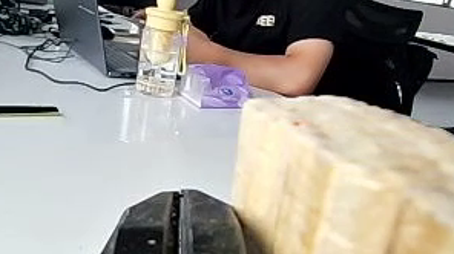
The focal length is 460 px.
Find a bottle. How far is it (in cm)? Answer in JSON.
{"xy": [163, 35], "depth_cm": 84.2}
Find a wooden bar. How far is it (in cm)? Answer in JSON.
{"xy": [425, 244], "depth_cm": 6.0}
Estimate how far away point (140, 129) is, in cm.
70.9
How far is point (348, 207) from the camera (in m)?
0.065
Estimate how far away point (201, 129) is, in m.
0.758
